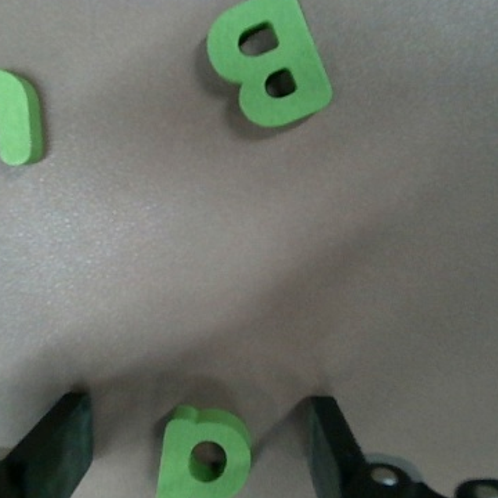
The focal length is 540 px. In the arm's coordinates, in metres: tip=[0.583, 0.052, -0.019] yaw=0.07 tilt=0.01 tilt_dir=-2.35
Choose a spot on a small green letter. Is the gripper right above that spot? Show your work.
Small green letter: pixel (187, 479)
Going straight down, the gripper lands at: (198, 431)
Offset right in the image ~ -0.002 m
Offset up in the image ~ -0.004 m
Image right, in the arm's axes = (cos(yaw), sin(yaw)) = (cos(0.07), sin(0.07)) = (0.998, 0.070)
Image up, in the arm's axes = (-sin(yaw), cos(yaw)) = (-0.070, 0.998)
Move = offset right * image right + offset up * image up = -0.002 * (0.998, 0.070) + (-0.004) * (-0.070, 0.998) = (-0.002, -0.004) m
Target = tip + move = (0.583, 0.052) + (-0.002, -0.004) = (0.581, 0.048) m
Length of the move = sqrt((-0.002)**2 + (-0.004)**2) = 0.004 m
Lined up (within 0.02 m)? 0.004 < 0.02, so yes
